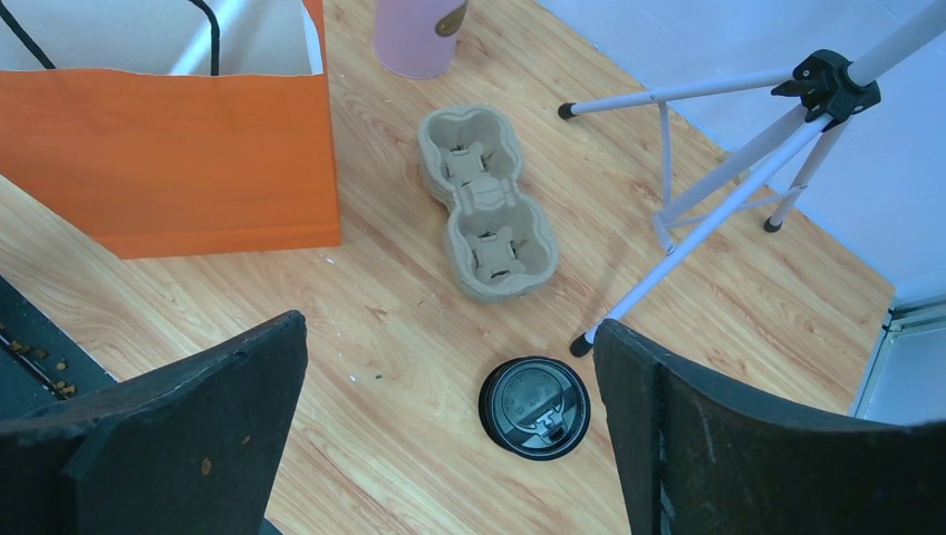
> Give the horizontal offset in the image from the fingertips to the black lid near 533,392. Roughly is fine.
Right by 7 cm
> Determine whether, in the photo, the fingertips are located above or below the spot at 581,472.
Above
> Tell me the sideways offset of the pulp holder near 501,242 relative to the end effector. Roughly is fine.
Right by 4 cm
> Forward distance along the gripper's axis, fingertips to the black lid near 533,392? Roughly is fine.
About 11 cm
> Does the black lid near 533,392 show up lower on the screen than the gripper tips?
Yes
